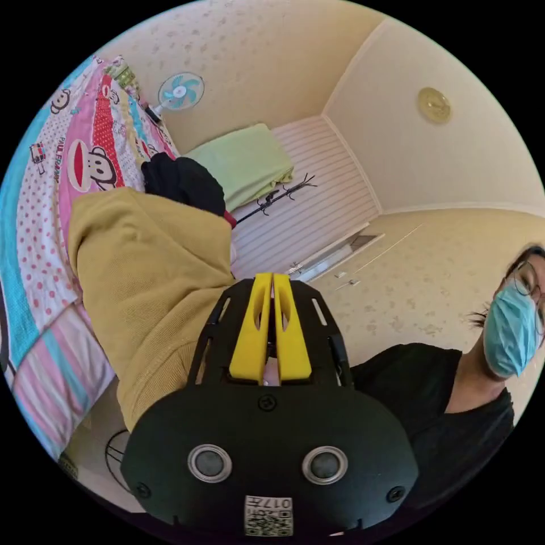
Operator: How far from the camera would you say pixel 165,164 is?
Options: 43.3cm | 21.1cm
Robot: 43.3cm
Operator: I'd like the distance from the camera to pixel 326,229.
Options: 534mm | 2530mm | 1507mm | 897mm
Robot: 2530mm
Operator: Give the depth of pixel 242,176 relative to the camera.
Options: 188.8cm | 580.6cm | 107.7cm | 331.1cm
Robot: 188.8cm
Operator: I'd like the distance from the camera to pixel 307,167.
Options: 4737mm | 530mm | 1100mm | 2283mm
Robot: 2283mm
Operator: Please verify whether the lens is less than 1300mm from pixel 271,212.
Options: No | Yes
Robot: No
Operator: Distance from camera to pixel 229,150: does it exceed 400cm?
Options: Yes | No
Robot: No
